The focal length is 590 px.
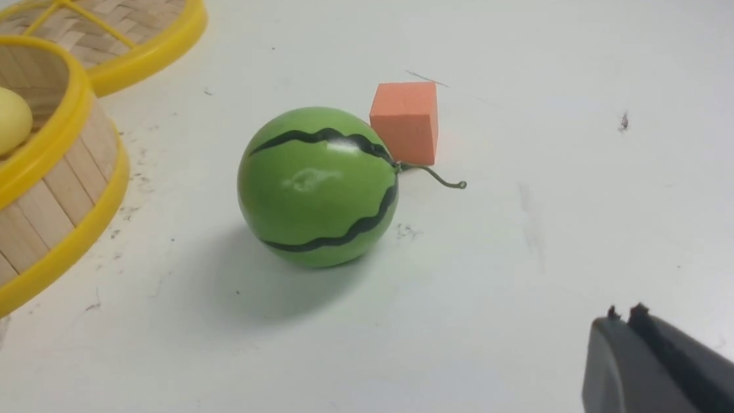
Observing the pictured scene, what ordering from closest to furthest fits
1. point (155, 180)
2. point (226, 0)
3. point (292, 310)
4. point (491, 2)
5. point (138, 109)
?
point (292, 310) → point (155, 180) → point (138, 109) → point (491, 2) → point (226, 0)

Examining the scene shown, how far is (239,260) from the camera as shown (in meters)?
0.314

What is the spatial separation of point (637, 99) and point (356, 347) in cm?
24.1

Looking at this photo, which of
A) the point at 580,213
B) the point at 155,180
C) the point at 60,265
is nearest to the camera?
the point at 580,213

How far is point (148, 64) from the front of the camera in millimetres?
477

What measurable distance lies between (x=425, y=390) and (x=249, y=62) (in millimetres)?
325

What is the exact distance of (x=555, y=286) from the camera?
271 millimetres

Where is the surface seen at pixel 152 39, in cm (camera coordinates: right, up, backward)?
(-17.0, 13.3, -48.7)

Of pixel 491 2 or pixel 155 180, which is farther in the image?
pixel 491 2

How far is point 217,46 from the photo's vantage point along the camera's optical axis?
506 millimetres

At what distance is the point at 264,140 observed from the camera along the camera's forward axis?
26.6 centimetres

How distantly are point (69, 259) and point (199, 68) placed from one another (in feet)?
0.680

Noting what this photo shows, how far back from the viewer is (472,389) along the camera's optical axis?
0.238m

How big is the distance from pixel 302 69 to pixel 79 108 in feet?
0.565

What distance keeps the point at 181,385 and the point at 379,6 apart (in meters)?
0.373

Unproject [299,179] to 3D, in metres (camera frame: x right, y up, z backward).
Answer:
(-0.028, 0.011, -0.254)

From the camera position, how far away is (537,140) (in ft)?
1.161

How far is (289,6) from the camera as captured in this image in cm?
54.8

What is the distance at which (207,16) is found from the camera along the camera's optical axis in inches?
21.51

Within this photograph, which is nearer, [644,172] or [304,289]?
[304,289]

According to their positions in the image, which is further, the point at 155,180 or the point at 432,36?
the point at 432,36

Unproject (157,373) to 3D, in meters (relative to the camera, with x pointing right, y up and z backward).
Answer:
(-0.093, -0.075, -0.269)

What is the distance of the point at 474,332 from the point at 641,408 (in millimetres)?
178
